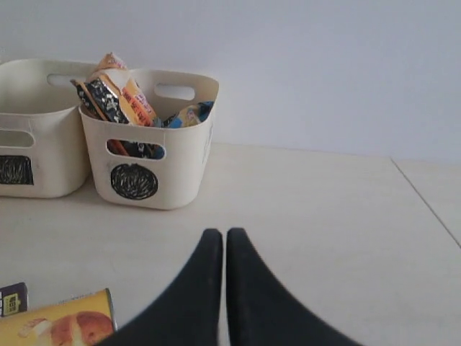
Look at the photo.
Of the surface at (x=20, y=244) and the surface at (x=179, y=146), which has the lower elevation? surface at (x=20, y=244)
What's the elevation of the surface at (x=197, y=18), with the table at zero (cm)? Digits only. 23.8
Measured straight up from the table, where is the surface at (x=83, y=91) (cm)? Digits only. 16.5
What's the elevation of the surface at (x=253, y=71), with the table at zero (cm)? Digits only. 15.7
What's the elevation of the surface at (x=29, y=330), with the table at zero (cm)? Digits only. 6.7
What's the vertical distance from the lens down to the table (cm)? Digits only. 34.0
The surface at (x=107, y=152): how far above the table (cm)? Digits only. 9.6
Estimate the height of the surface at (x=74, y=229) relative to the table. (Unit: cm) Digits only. 0.0
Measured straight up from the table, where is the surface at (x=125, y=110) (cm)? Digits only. 12.7
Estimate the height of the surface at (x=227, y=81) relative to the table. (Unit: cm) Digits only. 13.3
